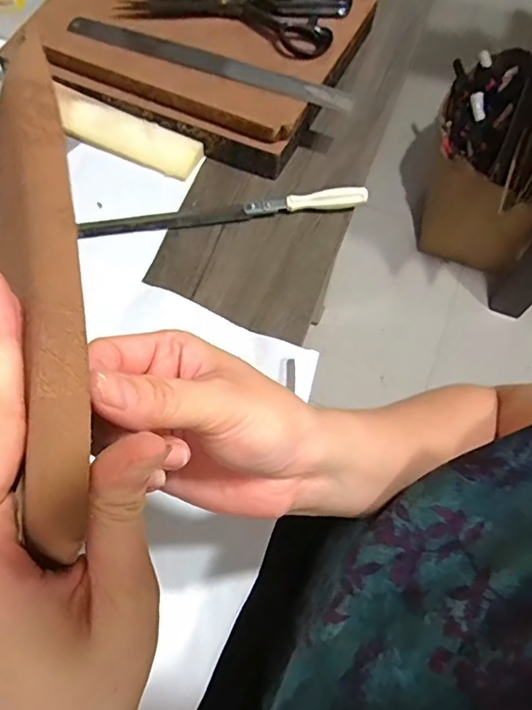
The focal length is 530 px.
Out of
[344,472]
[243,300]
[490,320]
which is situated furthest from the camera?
[490,320]

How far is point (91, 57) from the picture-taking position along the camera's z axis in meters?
0.597

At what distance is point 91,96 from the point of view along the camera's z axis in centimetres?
59.8

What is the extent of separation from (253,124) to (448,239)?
3.480ft

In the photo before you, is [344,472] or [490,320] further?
[490,320]

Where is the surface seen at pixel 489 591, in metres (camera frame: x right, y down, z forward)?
(0.093, 0.100, 0.223)

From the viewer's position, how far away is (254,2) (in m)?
0.605

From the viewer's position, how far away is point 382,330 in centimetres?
133.2

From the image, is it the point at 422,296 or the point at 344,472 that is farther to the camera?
the point at 422,296

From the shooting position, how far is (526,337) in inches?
55.02

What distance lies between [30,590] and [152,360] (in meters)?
0.124

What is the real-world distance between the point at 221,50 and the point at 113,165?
6.43 inches

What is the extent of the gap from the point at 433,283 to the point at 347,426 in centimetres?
121.2

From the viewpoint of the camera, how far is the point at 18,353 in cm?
16.1

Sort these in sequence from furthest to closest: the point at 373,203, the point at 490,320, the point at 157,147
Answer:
the point at 373,203 > the point at 490,320 > the point at 157,147

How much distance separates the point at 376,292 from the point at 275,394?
3.876ft

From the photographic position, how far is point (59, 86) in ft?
1.987

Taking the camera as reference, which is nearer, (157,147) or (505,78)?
(157,147)

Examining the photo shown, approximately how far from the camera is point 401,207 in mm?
1582

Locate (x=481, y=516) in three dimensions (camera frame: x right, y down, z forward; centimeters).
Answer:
(10.0, 7.6, 25.0)

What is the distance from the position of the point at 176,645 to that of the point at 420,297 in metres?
1.174

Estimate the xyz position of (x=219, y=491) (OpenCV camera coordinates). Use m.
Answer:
(-0.022, 0.066, 0.243)

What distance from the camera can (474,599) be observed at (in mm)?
224
